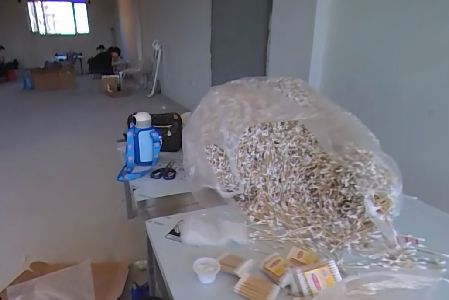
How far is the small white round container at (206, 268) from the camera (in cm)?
62.3
